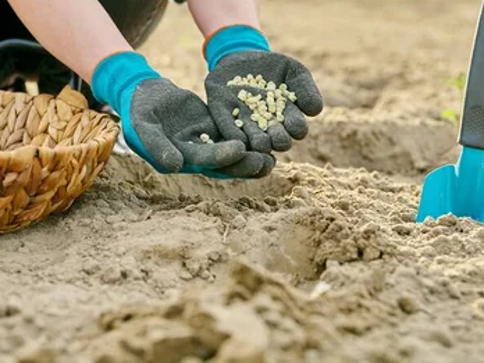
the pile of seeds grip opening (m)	0.06
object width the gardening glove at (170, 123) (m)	0.08
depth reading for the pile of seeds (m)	1.37
